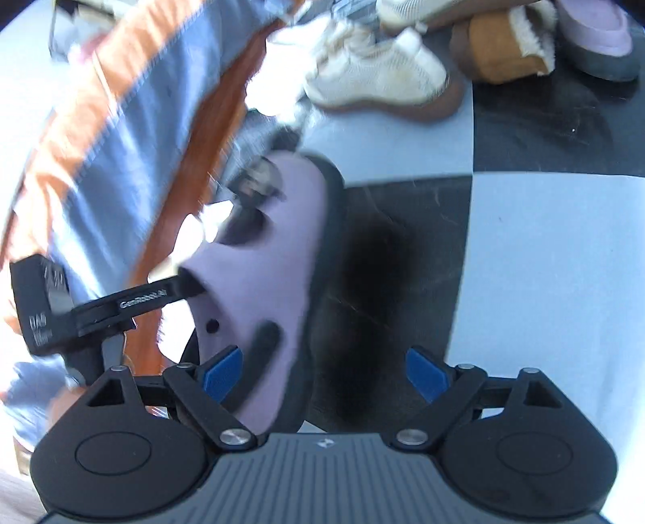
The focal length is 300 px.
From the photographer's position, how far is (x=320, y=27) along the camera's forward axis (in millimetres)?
361

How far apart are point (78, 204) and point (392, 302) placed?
56.5 centimetres

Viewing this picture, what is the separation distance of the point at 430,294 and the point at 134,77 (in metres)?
0.71

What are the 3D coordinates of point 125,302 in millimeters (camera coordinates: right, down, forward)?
(-133, 17, 168)

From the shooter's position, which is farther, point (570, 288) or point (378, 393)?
point (378, 393)

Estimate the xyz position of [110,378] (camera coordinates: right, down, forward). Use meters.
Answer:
(-0.065, 0.031, 0.070)

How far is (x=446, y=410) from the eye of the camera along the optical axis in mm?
64

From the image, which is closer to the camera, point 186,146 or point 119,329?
point 119,329

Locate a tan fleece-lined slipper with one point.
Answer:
(508, 48)

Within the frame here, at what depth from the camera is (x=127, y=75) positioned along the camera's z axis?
0.43m

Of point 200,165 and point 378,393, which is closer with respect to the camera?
point 378,393

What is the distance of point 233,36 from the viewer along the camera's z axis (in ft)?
2.00

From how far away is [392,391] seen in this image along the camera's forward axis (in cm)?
25.9

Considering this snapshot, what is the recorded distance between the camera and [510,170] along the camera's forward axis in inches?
8.78

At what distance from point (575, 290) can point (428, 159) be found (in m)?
0.20

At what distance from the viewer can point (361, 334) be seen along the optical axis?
0.30 meters

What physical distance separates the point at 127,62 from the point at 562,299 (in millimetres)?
831

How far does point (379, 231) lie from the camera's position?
31.1cm
